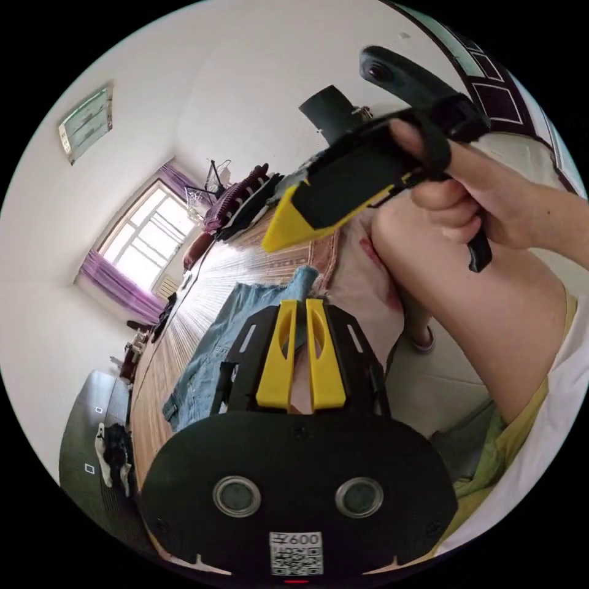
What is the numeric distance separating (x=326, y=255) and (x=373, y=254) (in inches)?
4.67

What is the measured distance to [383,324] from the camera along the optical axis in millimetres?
366

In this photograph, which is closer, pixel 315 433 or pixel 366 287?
pixel 315 433

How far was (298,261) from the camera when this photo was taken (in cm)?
48.0

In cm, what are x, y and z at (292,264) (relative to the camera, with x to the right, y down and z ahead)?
(-1.7, -10.4, 50.2)

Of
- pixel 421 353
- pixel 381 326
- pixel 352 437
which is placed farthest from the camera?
pixel 421 353

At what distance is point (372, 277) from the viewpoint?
0.378 m

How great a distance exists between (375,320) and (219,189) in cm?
455.3

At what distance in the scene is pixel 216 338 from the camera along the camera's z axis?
1.816 feet

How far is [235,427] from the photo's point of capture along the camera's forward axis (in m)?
0.046

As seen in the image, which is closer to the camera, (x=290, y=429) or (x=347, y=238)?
(x=290, y=429)

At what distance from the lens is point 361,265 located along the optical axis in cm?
38.3

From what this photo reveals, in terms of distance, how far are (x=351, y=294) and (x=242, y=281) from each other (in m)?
0.498

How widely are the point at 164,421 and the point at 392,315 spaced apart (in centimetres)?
102.9

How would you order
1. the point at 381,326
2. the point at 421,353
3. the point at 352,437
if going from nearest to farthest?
the point at 352,437 → the point at 381,326 → the point at 421,353

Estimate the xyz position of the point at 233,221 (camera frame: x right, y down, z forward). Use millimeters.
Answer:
(-434, -523, 1044)

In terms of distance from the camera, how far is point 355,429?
0.047m

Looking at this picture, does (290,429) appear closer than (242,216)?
Yes

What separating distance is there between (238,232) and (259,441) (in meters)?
1.256

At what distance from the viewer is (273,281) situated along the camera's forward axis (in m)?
0.545

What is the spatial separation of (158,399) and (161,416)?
0.190m

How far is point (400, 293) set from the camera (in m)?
0.409

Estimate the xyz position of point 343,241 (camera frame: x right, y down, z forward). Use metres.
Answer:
(0.111, -0.143, 0.404)
